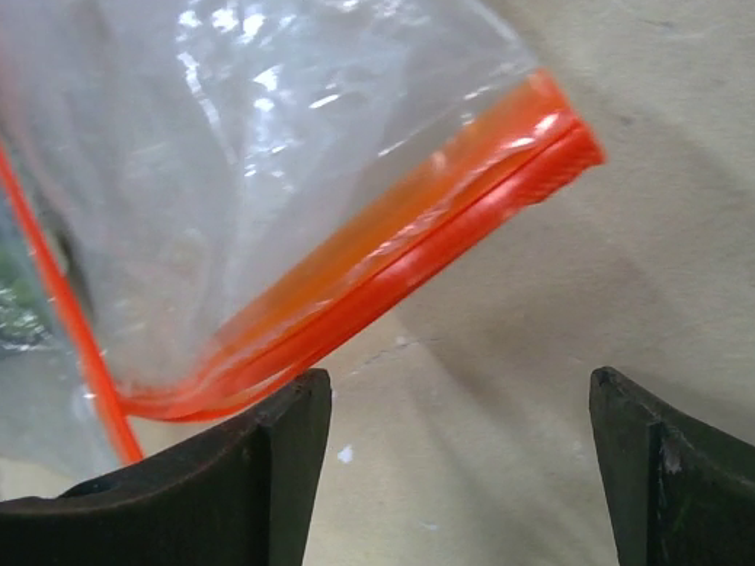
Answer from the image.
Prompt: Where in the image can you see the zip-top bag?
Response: (265, 121)

